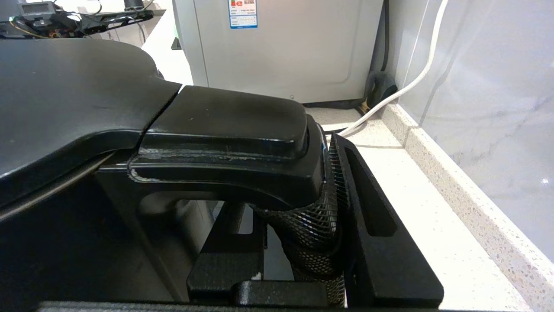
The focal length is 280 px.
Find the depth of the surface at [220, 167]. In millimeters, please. 67 mm from the camera.
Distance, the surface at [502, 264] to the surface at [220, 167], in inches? I'd say 15.6 in.
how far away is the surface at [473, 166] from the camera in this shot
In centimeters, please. It's 37.1 cm away.
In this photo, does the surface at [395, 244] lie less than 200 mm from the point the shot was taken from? Yep
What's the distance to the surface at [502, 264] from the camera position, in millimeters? Maybe 326 mm.
